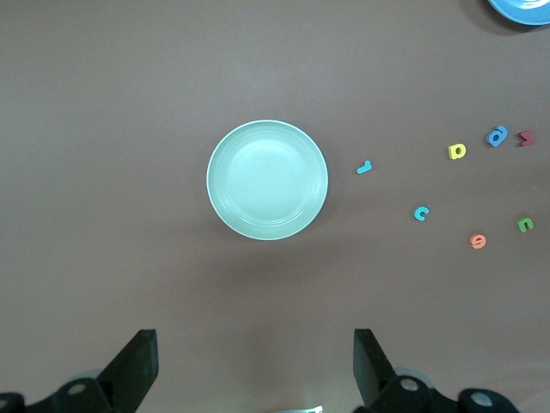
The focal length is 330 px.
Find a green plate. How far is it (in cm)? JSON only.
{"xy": [266, 175], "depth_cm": 55.9}
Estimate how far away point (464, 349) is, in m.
0.649
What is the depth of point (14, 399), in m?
0.099
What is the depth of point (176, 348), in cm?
63.3
